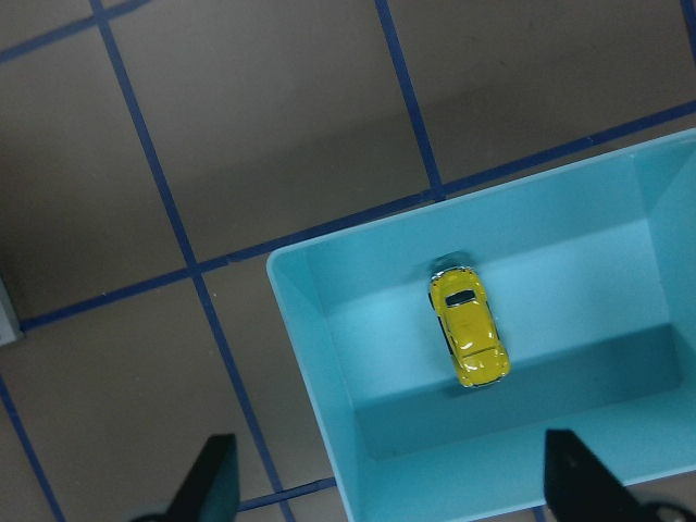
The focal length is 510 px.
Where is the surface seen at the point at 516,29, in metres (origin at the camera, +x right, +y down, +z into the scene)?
(0.140, -0.196, 0.428)

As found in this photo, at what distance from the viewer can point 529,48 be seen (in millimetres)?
429

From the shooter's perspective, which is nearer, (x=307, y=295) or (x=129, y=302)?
(x=307, y=295)

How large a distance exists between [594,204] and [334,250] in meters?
0.232

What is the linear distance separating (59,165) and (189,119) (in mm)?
135

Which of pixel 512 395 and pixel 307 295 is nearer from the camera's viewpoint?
pixel 307 295

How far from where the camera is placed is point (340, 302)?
47.2cm

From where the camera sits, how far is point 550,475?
0.140m

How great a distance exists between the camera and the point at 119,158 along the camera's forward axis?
47.2 centimetres

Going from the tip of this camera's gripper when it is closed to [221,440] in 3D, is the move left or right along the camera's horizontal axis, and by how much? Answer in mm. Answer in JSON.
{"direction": "left", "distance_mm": 47}

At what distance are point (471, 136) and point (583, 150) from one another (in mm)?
97

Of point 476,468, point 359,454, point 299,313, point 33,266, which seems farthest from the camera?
point 33,266

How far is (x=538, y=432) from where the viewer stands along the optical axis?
1.504 feet

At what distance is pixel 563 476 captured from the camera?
0.132 metres

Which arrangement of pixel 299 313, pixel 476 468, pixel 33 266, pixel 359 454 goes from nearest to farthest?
1. pixel 299 313
2. pixel 476 468
3. pixel 359 454
4. pixel 33 266

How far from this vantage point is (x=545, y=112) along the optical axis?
0.436 metres

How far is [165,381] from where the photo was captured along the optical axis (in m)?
0.499

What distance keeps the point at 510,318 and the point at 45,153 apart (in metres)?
0.461

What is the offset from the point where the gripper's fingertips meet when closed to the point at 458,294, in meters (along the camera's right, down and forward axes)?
(0.080, -0.029, 0.271)

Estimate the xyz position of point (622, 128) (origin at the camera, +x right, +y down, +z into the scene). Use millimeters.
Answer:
(233, -113, 432)

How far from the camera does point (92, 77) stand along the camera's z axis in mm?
463

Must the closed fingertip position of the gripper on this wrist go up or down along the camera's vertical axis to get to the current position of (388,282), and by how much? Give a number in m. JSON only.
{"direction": "up", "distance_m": 0.038}

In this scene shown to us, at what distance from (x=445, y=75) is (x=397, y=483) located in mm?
360

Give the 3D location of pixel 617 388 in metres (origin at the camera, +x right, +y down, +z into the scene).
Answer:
(0.244, 0.117, 0.461)

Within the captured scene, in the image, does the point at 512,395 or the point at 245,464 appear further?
the point at 245,464

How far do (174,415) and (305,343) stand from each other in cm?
19.9

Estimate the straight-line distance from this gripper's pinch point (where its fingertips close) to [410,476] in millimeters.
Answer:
325
